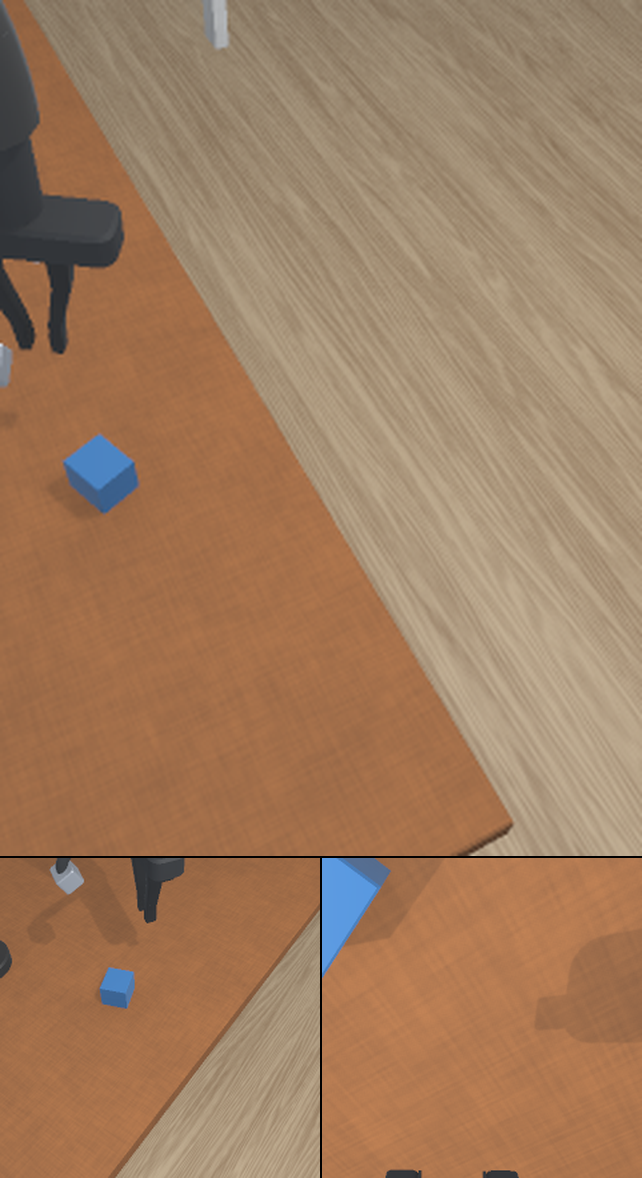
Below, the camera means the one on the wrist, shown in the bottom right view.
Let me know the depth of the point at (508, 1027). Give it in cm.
Somewhere near 20 centimetres.
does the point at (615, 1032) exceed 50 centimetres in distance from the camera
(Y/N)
N
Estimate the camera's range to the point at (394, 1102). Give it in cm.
Its depth is about 21 centimetres.
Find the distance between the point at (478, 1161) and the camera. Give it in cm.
The depth is 24 centimetres.
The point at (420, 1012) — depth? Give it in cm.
I'd estimate 19 centimetres.
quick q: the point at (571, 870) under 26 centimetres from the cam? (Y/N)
Y
